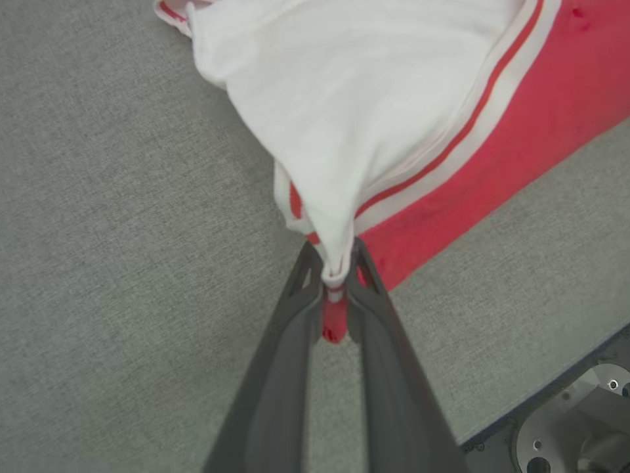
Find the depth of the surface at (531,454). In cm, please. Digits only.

35.5

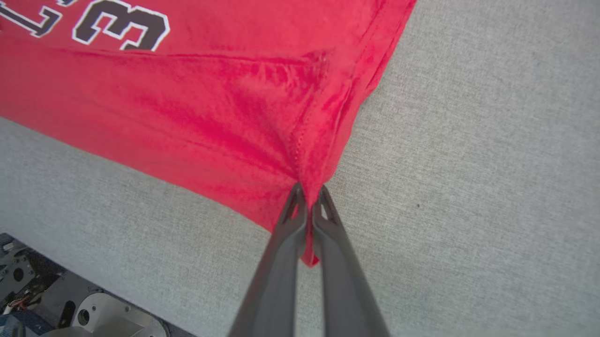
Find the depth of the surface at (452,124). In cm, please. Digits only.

14.8

